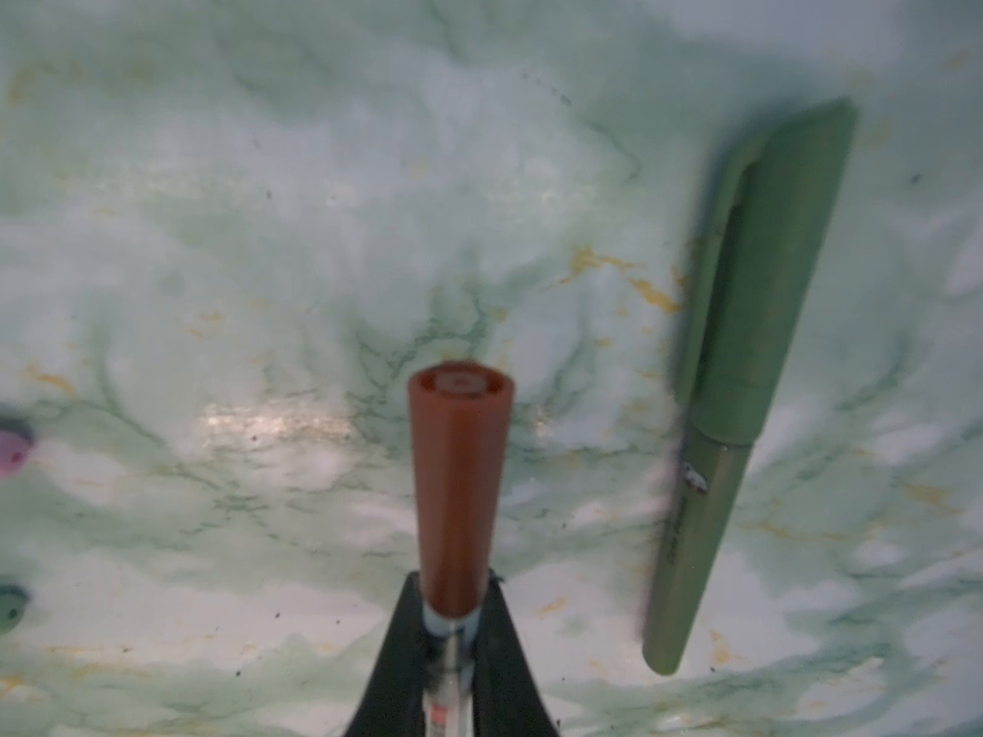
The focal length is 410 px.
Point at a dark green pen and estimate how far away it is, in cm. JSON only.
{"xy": [784, 172], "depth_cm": 6.9}
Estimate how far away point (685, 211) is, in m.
0.077
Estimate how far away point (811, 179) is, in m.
0.067
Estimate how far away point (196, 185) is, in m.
0.075
